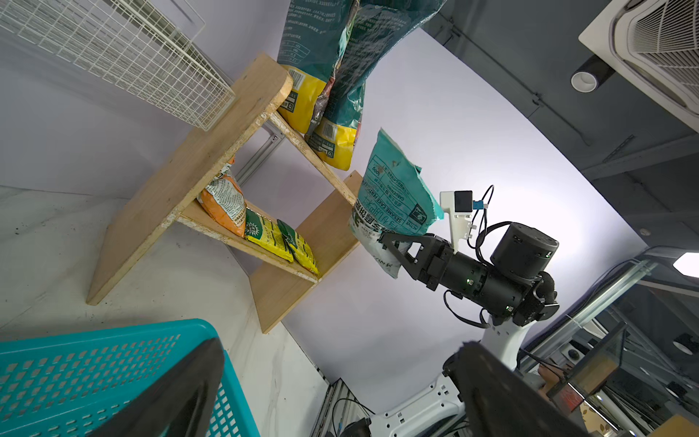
To tow the orange bag @ 222,201 further from the centre of the photo, which side of it should the rope be tied to, right or left?
A. right B. left
B

Which way does the orange bag @ 222,201 travel if it's shoved inward, toward the photo's middle, left or right?
A. left B. right
B

With the gripper at the image centre, which of its sides is more likely to bump the teal basket @ 71,378, left or right?
A. left B. right
A

